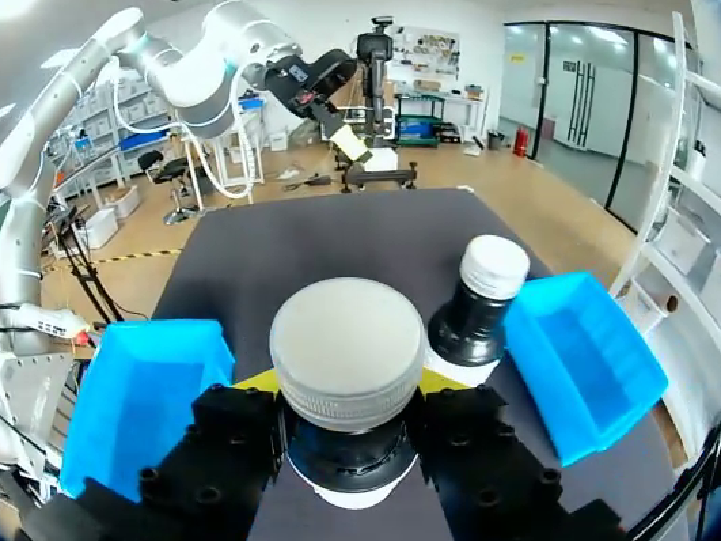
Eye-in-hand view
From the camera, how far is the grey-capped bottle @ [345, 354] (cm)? The z-distance from the camera to the grey-capped bottle @ [345, 354] is 7 cm.
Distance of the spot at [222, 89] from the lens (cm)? The depth of the spot at [222, 89] is 34 cm.
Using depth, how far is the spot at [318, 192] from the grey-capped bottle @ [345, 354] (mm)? From the spot at [318, 192] to the grey-capped bottle @ [345, 354] it is 2560 mm.
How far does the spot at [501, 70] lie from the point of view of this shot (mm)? The estimated depth of the spot at [501, 70] from the camera is 3596 mm.
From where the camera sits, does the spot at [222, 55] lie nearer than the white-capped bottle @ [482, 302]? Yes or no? no
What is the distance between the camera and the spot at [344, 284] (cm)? From the lens, the spot at [344, 284] is about 9 cm away.
